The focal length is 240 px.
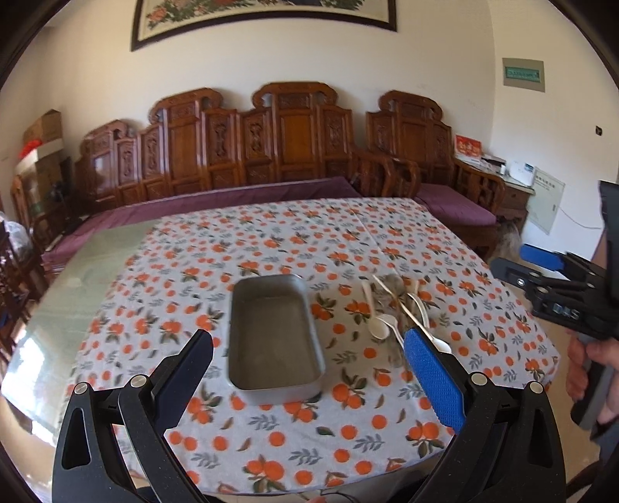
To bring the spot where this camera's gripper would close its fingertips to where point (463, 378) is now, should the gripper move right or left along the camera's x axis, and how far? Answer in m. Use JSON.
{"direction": "right", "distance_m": 0.059}

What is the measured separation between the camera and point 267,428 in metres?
0.25

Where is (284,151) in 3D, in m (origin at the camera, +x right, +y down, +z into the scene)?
(-0.148, -0.671, 1.314)

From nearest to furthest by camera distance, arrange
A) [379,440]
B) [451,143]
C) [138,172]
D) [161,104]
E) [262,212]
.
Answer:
1. [379,440]
2. [262,212]
3. [161,104]
4. [138,172]
5. [451,143]

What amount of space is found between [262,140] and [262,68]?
50.0 cm

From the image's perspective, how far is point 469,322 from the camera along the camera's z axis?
1.232 feet

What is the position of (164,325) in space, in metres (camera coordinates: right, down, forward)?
(-0.269, 0.116, 0.373)

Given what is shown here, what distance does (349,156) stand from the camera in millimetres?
1360

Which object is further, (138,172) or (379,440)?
(138,172)

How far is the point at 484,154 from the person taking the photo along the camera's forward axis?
55.23 inches

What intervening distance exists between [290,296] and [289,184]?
100.6cm

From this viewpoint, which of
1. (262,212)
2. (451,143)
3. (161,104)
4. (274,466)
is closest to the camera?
(274,466)

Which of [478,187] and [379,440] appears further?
[478,187]

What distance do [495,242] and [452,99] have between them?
1130mm

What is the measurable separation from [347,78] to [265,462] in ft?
5.71

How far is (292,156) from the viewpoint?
133.3 cm

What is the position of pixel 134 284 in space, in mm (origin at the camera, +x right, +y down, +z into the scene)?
(-421, 51, 461)

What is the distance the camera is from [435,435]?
0.22 meters

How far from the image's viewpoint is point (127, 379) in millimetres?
270

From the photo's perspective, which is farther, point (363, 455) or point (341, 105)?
point (341, 105)

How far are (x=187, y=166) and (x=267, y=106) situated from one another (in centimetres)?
61.4

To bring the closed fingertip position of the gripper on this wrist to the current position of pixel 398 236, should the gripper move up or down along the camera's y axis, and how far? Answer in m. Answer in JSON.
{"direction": "up", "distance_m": 0.111}

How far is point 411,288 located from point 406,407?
0.26 m

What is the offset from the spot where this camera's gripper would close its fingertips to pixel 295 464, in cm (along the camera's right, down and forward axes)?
(-1.6, 20.3, 7.7)

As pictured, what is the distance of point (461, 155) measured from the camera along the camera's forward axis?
141.4cm

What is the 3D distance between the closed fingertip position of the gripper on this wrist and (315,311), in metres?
0.29

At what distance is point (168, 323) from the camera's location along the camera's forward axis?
14.87 inches
